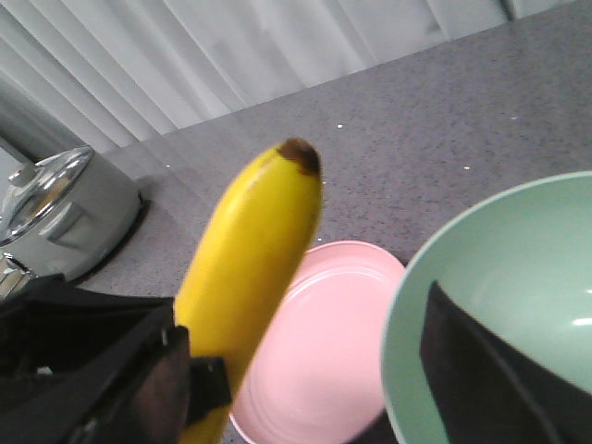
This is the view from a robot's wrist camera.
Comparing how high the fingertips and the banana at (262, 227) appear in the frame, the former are lower.
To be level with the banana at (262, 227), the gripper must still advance 5 centimeters.
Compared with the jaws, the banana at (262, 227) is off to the left.
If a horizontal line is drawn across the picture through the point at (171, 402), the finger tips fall above it.
